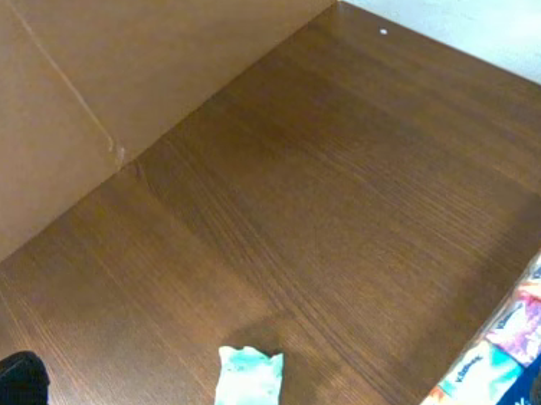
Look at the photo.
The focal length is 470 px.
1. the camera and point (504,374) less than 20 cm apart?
Nope.
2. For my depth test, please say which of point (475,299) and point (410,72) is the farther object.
Point (410,72).
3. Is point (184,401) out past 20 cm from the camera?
Yep.
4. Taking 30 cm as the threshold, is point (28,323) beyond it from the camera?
Yep.
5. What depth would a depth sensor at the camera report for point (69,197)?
Roughly 60.5 cm.
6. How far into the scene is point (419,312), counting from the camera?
Roughly 43.5 cm.
